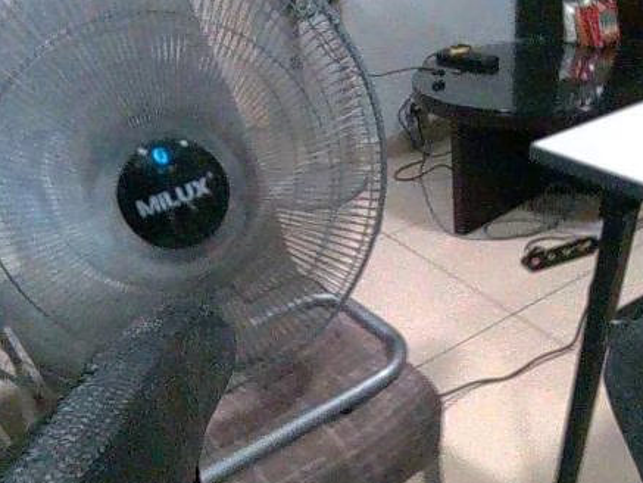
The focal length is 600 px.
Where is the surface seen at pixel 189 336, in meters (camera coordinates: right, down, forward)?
(-0.018, 0.013, 0.084)

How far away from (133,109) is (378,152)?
0.775 feet

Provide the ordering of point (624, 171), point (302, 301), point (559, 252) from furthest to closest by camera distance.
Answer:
1. point (559, 252)
2. point (302, 301)
3. point (624, 171)

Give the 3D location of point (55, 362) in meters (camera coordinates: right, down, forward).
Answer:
(-0.223, 0.103, 0.522)

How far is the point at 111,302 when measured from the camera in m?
0.524

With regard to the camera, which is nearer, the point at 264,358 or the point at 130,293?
the point at 130,293

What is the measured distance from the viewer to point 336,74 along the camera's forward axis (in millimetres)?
577

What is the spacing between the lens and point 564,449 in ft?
2.376

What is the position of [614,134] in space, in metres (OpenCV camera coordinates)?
(0.273, -0.100, 0.553)

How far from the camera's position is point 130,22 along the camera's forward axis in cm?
49.9

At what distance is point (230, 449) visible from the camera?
0.647 metres

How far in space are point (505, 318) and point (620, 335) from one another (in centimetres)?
129.6

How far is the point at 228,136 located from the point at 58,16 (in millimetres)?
151

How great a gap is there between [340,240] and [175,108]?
212 mm

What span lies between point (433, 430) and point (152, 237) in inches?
15.76

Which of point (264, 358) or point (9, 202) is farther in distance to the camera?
point (264, 358)

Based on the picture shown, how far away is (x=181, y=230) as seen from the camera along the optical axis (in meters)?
0.520

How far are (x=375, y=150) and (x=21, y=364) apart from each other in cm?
37.3

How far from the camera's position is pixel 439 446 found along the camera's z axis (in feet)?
2.373

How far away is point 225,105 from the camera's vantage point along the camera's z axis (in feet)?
1.752

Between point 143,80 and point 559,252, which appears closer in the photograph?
point 143,80

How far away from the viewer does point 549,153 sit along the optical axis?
533mm

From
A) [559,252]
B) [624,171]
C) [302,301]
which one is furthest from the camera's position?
[559,252]
